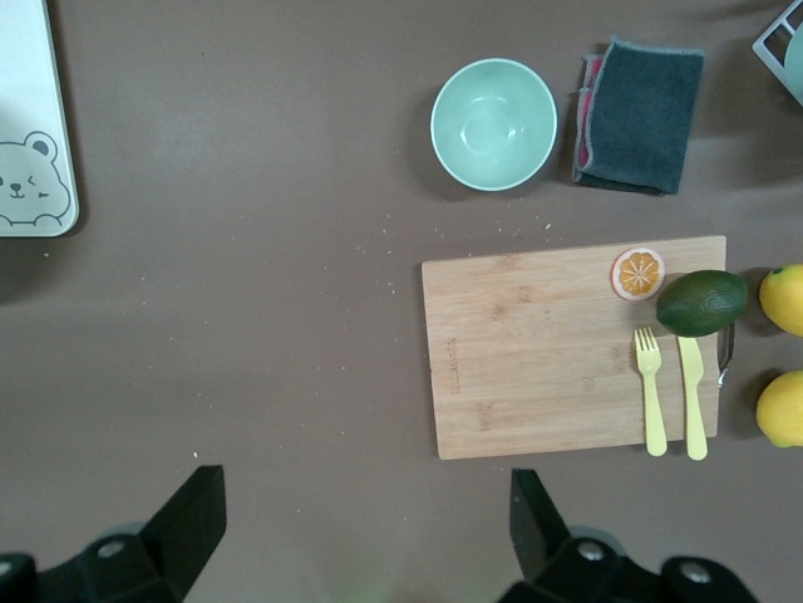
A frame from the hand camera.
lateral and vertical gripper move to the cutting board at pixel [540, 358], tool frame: 167 millimeters to the right and 47 millimeters down
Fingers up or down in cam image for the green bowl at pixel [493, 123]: Up
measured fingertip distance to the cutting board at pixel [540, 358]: 417 millimeters
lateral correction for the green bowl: Right
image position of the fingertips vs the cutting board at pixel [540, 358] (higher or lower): Lower
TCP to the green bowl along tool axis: 356 millimeters
